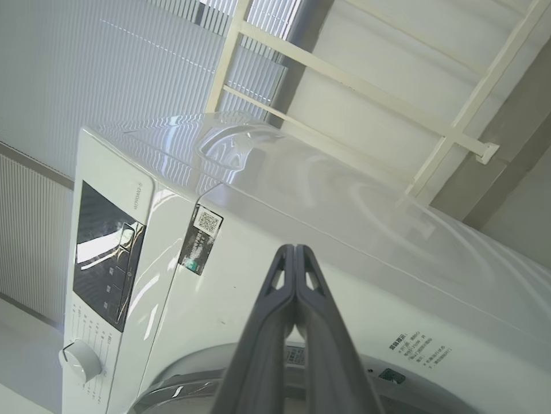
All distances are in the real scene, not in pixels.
the point at (323, 119) distance from the point at (369, 107) = 156mm
direct distance the point at (489, 80)–the point at (536, 53) = 146mm
the point at (489, 80) depth beyond the point at (435, 324) = 623mm
